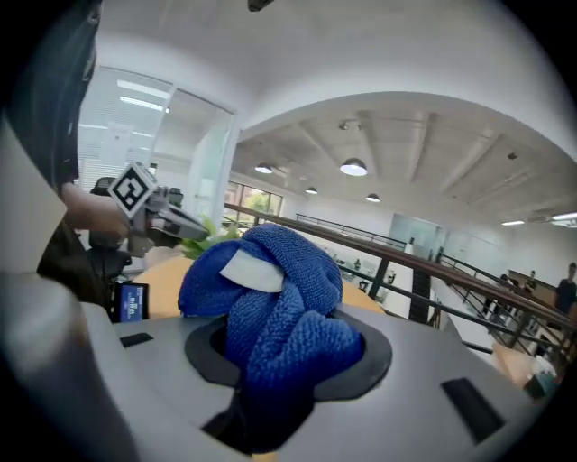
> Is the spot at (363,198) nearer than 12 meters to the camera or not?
Yep.
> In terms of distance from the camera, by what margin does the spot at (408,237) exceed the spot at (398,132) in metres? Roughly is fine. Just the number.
2.4
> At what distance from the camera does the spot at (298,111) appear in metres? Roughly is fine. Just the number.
1.2
